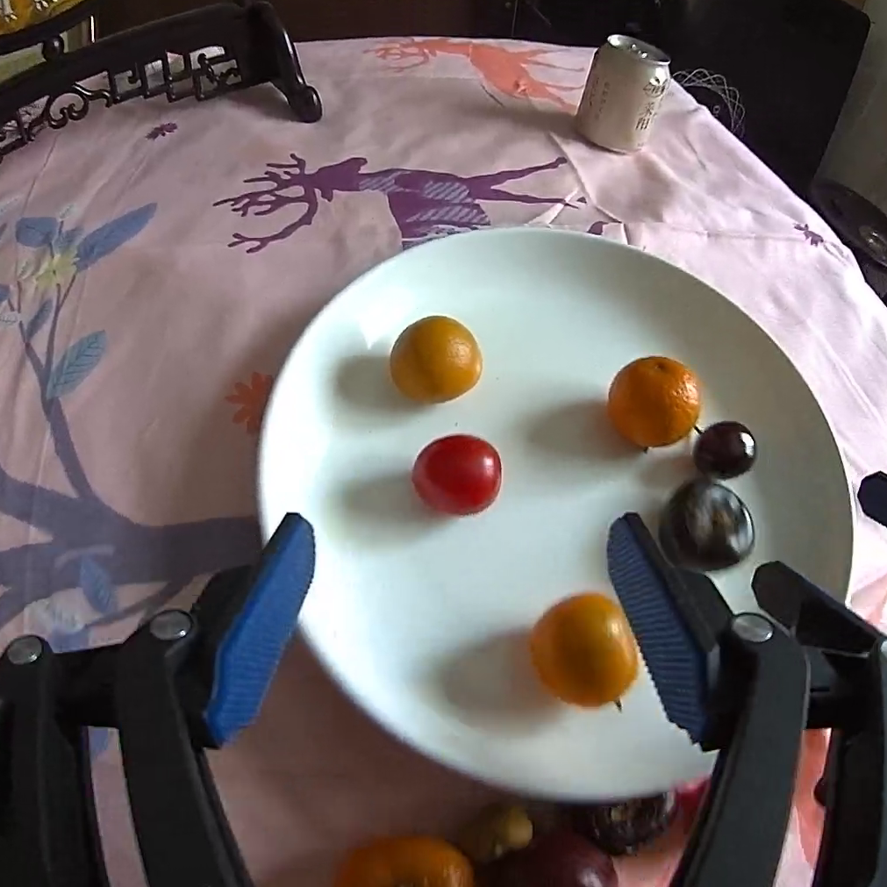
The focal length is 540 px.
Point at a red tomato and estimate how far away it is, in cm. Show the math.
Location: (456, 475)
Endpoints: (411, 475), (502, 475)
Span in the image = 502 - 411 = 91 px
Physical span ≈ 3.3 cm
Depth = focal length * physical span / span in the image = 540 * 3.3 / 91 = 19.6 cm
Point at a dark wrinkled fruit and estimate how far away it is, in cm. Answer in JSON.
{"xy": [708, 526], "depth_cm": 18.9}
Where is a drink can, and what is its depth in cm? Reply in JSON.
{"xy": [623, 94], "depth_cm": 36.5}
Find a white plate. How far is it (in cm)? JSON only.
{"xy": [531, 278], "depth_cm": 27.0}
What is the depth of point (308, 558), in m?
0.114
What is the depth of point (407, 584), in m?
0.186
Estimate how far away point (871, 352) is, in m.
0.299
